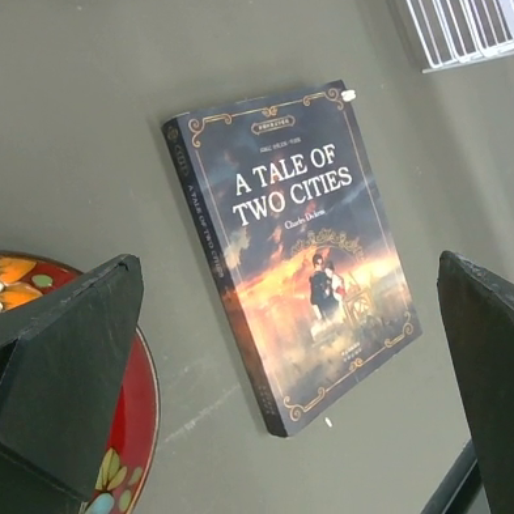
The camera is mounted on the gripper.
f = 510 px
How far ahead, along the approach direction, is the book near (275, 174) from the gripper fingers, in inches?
6.0 in
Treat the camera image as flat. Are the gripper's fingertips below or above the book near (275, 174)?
below
